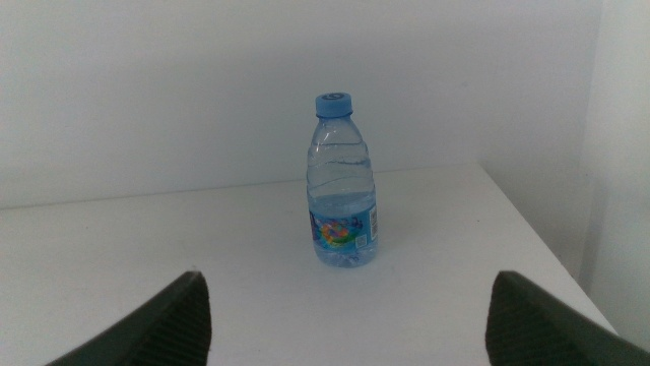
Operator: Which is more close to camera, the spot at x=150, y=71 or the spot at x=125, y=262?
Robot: The spot at x=125, y=262.
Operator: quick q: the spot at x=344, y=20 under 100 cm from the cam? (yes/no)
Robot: Yes
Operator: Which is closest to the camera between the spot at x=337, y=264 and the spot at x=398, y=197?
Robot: Looks like the spot at x=337, y=264.
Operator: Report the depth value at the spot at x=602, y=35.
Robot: Maybe 56.1 cm.
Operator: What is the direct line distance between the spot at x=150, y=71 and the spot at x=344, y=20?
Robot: approx 25.8 cm
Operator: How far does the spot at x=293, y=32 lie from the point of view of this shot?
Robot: It's roughly 57.5 cm from the lens.
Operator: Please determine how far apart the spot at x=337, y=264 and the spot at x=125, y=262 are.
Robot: Somewhere around 23.8 cm.
